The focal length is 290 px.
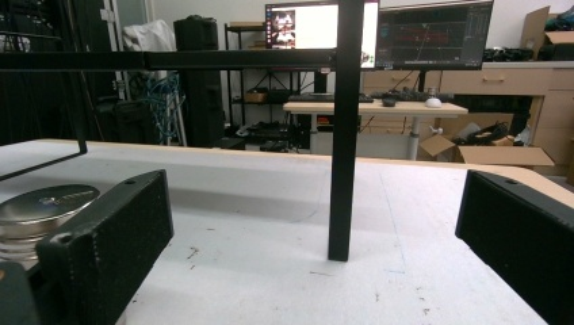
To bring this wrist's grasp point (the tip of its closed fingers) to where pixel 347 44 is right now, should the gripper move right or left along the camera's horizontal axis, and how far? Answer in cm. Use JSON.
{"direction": "right", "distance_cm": 2.7}

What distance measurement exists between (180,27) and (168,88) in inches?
19.60

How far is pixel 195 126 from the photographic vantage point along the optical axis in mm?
2516

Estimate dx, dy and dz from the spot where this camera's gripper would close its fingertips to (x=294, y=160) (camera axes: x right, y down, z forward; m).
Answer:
(0.004, -0.011, 0.340)

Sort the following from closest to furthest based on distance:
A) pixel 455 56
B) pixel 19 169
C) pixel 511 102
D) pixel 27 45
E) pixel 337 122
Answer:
pixel 337 122, pixel 19 169, pixel 455 56, pixel 27 45, pixel 511 102

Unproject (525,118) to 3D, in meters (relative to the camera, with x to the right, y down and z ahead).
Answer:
(1.811, -0.331, 2.198)

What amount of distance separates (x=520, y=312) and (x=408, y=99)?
1422 millimetres

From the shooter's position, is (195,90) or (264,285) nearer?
(264,285)

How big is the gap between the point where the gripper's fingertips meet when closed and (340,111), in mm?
86

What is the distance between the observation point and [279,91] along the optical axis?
3.11 meters

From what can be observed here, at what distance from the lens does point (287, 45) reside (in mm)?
1640

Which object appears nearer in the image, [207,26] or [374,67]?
[374,67]

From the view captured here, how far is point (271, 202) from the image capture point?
31.5cm

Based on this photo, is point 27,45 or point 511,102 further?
point 511,102

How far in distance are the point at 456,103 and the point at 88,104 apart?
2.44 metres

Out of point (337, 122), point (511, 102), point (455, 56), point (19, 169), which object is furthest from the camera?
point (511, 102)

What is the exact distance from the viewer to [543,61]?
2.10 meters

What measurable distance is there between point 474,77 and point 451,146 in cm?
55.8

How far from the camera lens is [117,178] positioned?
38.3 cm

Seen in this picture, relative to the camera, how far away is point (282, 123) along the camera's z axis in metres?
3.40

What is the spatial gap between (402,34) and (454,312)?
63.89 inches

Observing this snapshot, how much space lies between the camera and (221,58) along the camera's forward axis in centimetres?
19.5

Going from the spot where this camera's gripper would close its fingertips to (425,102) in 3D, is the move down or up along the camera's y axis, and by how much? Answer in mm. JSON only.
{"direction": "up", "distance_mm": 294}

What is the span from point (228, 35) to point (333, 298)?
342.9cm

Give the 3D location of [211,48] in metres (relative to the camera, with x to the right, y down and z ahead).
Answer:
(-0.623, -0.958, 2.455)

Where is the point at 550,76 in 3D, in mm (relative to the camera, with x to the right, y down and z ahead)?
(1801, -585, 1988)

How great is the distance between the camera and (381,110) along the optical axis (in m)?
1.26
